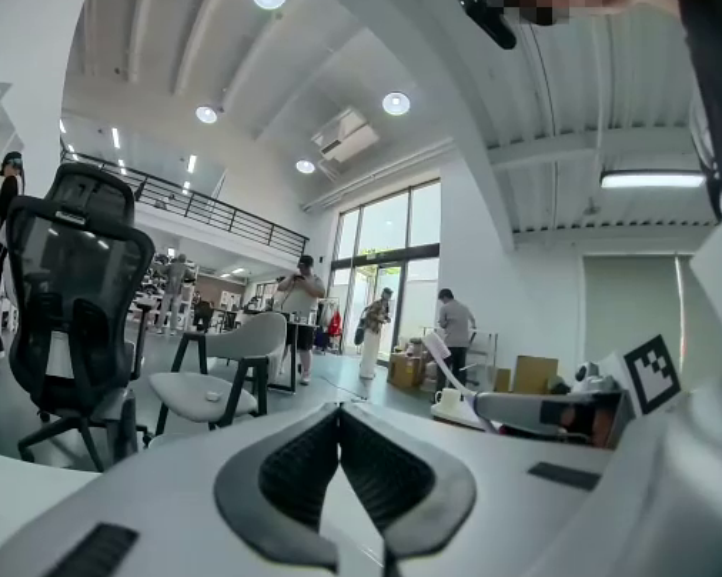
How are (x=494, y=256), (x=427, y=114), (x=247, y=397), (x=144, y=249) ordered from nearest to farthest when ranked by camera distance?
(x=144, y=249) < (x=247, y=397) < (x=494, y=256) < (x=427, y=114)

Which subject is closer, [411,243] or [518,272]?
[518,272]

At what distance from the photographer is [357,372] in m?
3.646

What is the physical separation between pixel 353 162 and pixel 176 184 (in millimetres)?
4621

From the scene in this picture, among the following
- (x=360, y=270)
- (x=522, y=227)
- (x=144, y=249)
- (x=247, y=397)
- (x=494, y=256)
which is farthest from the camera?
(x=360, y=270)

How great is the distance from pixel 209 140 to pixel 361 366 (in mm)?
6382

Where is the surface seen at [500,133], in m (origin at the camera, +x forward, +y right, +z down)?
(1.578, 1.290, -1.410)

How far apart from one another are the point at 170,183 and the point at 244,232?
2251 millimetres

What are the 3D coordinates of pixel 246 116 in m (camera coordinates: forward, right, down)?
(4.216, -2.798, -4.457)

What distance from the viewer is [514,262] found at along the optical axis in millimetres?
3145

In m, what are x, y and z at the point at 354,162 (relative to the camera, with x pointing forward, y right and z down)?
(5.538, -0.126, -3.516)

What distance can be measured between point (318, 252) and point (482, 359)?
16.604ft

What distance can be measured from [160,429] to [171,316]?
3.787 meters

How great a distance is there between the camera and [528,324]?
2850mm

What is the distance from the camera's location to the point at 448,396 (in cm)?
88.4

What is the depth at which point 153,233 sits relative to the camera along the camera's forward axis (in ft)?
12.089

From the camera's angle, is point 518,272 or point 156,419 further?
point 518,272

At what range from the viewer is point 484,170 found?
176.9cm

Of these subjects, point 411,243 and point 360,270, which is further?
point 360,270

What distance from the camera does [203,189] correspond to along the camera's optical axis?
4.472 m

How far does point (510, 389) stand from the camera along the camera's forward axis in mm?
2748

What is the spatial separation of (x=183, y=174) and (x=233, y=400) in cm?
623.1

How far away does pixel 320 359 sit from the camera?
4.289 metres
